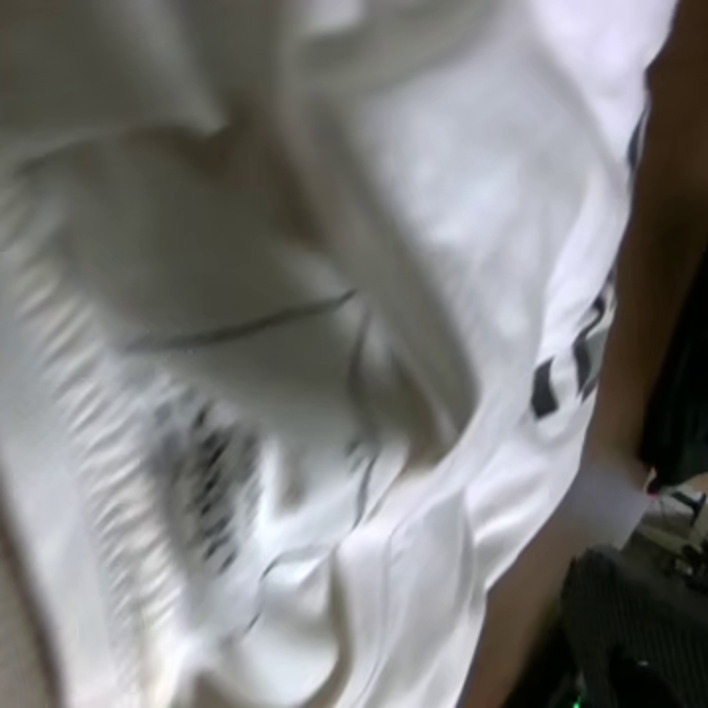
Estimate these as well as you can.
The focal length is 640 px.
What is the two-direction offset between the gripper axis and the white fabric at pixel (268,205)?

right: 1 mm, up: 53 mm

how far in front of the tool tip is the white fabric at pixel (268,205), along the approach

15 mm

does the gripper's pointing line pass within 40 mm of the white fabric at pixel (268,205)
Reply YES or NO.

NO

